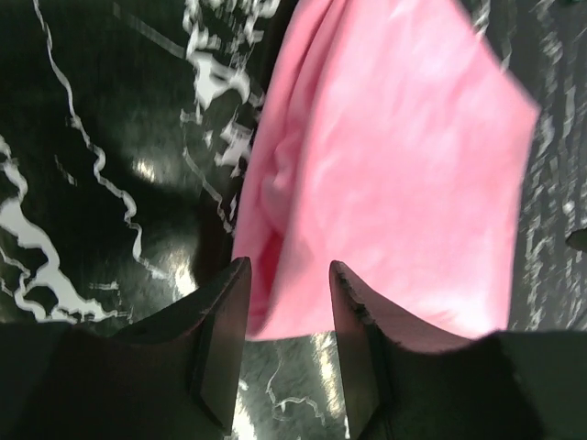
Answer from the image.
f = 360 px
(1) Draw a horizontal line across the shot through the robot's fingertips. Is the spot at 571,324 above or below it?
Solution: The spot at 571,324 appears below the robot's fingertips in the shot.
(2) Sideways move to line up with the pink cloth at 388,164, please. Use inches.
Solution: Roughly 2 inches right for the pink cloth at 388,164.
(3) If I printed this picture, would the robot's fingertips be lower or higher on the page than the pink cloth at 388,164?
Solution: The robot's fingertips are lower in the picture.
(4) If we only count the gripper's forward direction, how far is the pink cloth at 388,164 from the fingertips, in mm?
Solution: About 79 millimetres, forward only.
